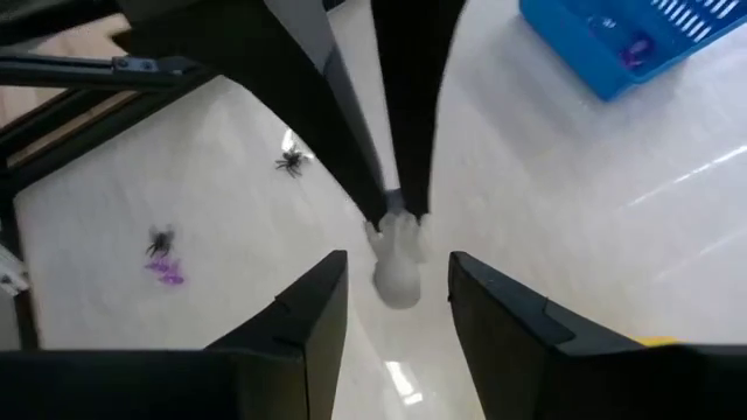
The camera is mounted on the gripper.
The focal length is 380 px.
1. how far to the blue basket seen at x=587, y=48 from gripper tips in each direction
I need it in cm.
right: 15.3 / up: 7.0 / forward: 21.3
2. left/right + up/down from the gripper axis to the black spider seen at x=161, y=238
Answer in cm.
left: 20.3 / down: 9.1
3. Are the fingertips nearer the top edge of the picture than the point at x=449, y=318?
yes
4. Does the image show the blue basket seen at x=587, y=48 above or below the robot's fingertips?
above
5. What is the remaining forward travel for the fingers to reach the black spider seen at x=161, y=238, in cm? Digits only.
21.8
